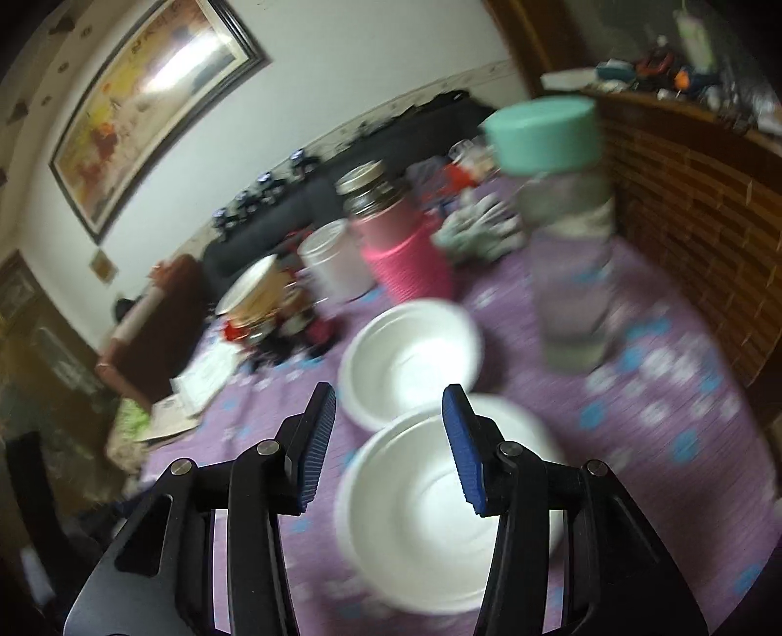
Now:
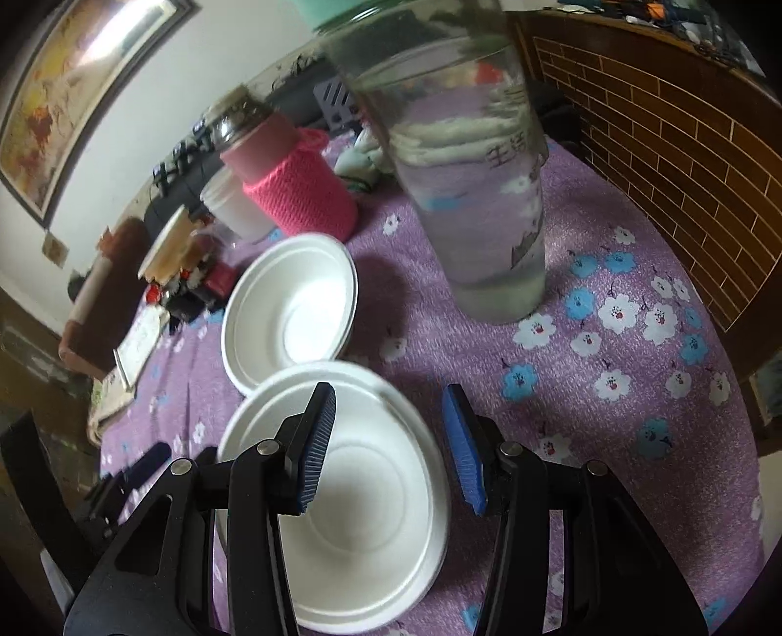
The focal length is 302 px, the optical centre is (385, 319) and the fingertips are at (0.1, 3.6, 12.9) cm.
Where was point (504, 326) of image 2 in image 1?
[580, 376]
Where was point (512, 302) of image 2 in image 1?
[587, 358]
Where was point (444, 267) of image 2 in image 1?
[542, 332]
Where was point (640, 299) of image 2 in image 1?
[672, 351]
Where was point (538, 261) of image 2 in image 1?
[604, 327]
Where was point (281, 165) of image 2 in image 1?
[410, 239]
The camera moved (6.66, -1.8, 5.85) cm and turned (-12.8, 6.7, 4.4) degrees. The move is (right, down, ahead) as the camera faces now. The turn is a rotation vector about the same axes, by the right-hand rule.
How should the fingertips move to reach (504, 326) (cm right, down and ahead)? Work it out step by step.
Same point in image 1: (580, 376)
Lens distortion: too large to triangulate
Estimated depth ≈ 18.5 cm
Right of the camera ≈ 7.7 cm
Down from the camera ≈ 0.4 cm
Offset = (right, down, depth) - fingertips = (7.7, 0.4, 18.5) - (0.1, 3.6, 12.9) = (7.6, -3.2, 5.6) cm
Is that point where the fingertips would close? no
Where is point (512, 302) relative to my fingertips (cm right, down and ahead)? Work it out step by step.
Same point in image 1: (587, 358)
Lens distortion: too large to triangulate
Estimated depth ≈ 16.5 cm
Right of the camera ≈ 7.4 cm
Down from the camera ≈ -1.0 cm
Offset = (right, down, depth) - fingertips = (7.4, -1.0, 16.5) - (0.1, 3.6, 12.9) = (7.3, -4.6, 3.6) cm
Is that point where the fingertips would close? no
